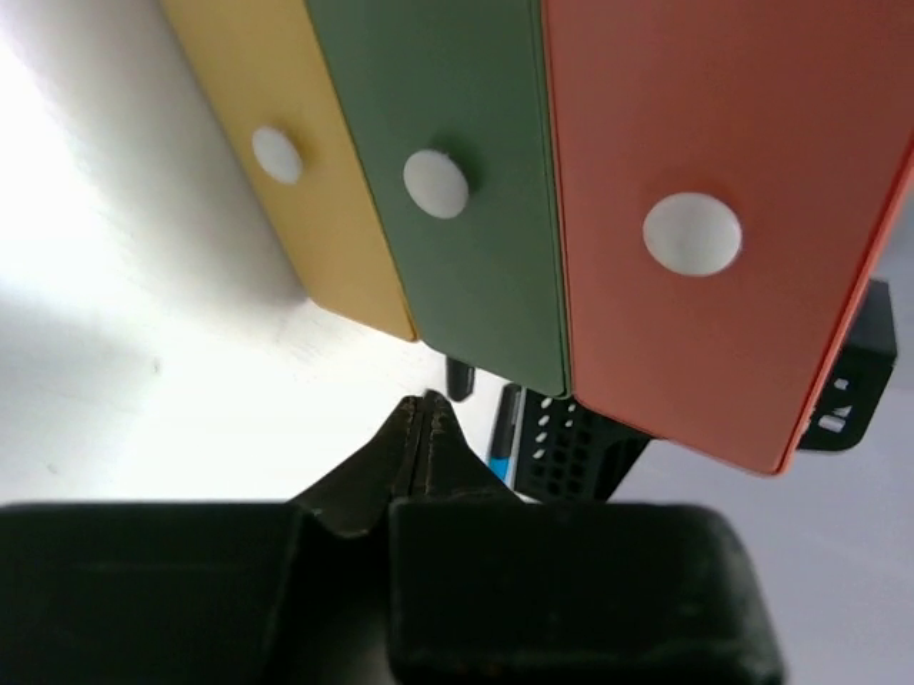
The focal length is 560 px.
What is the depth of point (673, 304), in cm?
15.2
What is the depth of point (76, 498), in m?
0.22
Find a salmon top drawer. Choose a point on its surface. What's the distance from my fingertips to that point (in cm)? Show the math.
Where the fingertips would meet: pixel (426, 411), depth: about 14.9 cm
Salmon top drawer: pixel (734, 132), depth: about 11.2 cm
Forward = object depth - fingertip depth = 11.2 - 14.9 = -3.7 cm
Right of the fingertips: about 6.4 cm
Down from the fingertips: about -6.0 cm
Straight-line distance = sqrt(forward^2 + right^2 + down^2) = sqrt((-3.7)^2 + 6.4^2 + (-6.0)^2) = 9.5 cm
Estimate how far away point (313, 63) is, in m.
0.17
